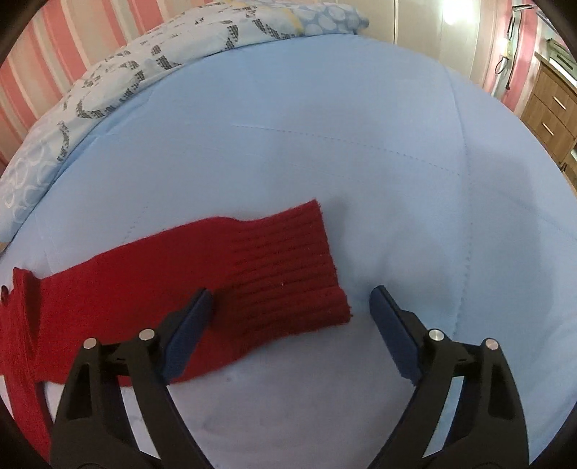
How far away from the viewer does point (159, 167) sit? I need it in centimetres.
18.9
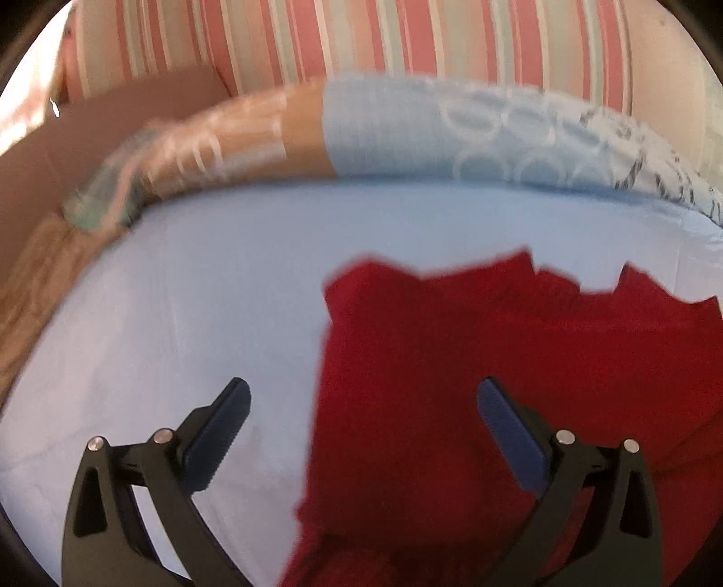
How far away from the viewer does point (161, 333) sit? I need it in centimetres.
23.1
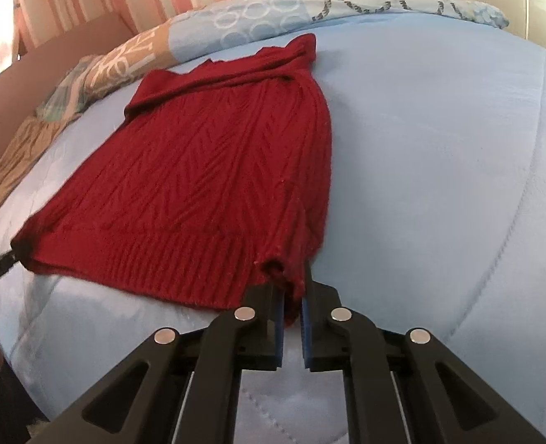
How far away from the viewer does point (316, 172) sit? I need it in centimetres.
16.6
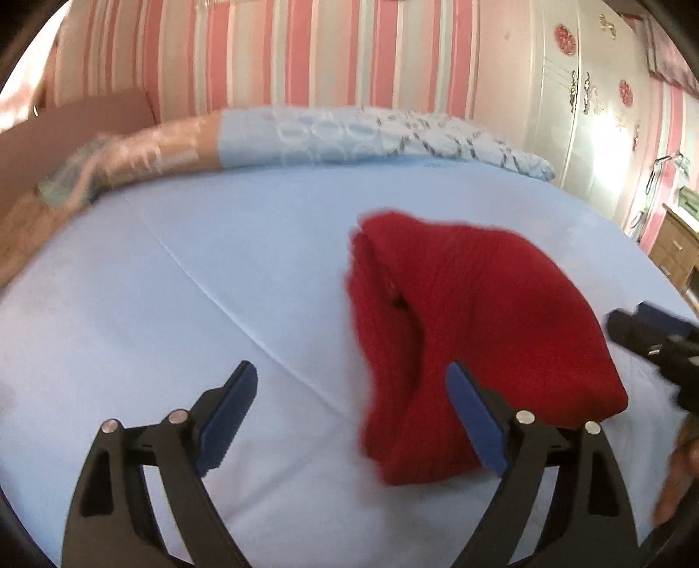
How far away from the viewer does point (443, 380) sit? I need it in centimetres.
13.3
